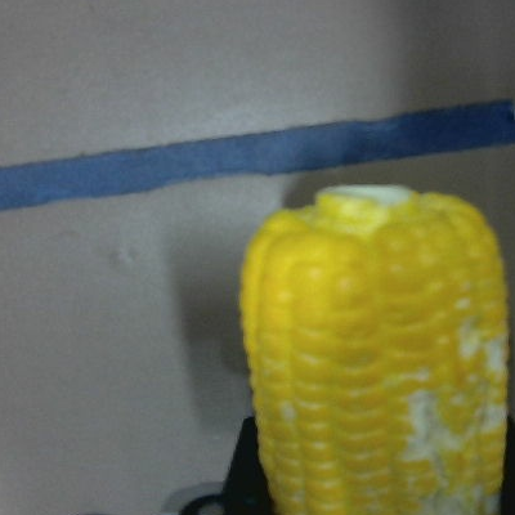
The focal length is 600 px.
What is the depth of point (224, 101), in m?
0.13
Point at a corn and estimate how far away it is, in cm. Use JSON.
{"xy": [372, 300], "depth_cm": 9.6}
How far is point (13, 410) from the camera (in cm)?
15.6
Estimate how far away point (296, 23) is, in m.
0.13
